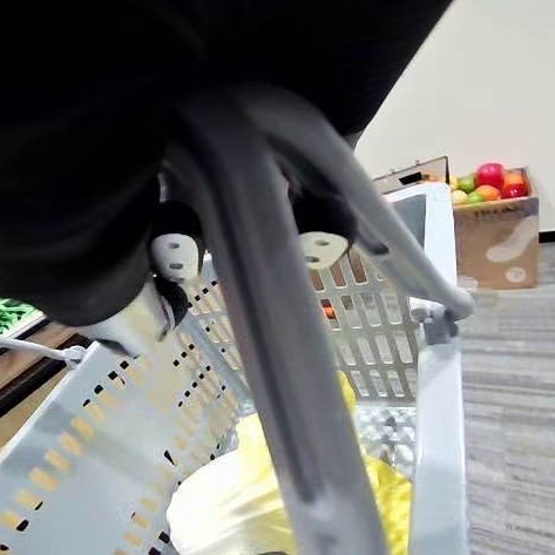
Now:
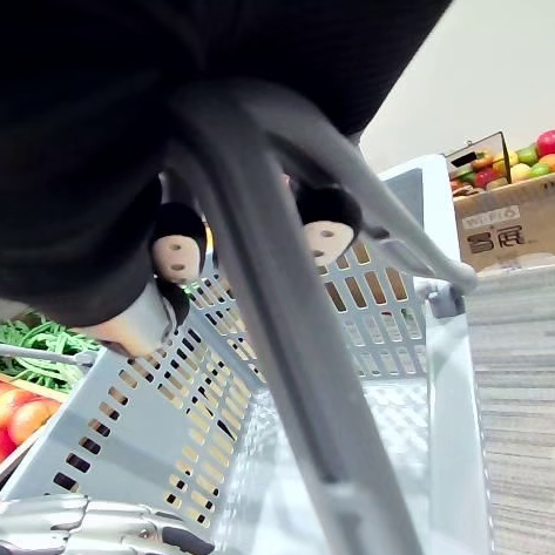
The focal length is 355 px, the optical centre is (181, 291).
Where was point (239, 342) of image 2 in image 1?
hidden
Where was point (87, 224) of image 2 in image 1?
on the gripper
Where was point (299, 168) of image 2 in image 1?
on the gripper
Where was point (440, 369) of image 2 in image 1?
moved
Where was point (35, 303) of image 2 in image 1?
on the gripper
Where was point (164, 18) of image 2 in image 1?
on the gripper
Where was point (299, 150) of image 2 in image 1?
on the gripper
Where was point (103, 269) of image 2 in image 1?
on the gripper
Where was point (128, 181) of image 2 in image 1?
on the gripper
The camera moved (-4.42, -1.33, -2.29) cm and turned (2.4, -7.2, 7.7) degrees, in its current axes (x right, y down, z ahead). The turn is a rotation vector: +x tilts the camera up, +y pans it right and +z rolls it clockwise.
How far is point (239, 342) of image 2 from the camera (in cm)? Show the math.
Match in image 1: hidden, so can't triangulate
Depth ≈ 40.5 cm
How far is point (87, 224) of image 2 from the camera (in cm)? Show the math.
Match in image 1: it moves with the camera, so can't triangulate
Depth ≈ 6.1 cm
